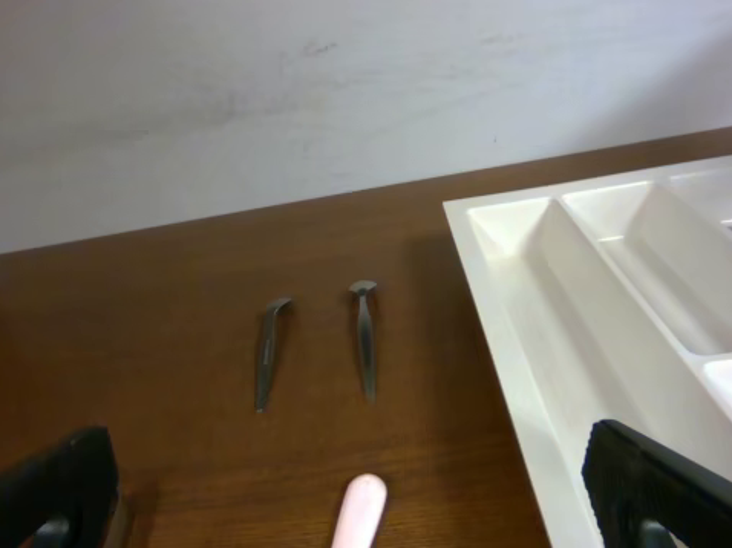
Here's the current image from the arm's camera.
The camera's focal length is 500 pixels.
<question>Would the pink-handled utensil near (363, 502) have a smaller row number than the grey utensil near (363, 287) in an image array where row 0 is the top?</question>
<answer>No</answer>
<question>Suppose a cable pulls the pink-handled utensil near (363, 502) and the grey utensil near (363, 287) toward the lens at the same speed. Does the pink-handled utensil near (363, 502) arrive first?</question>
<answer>Yes</answer>
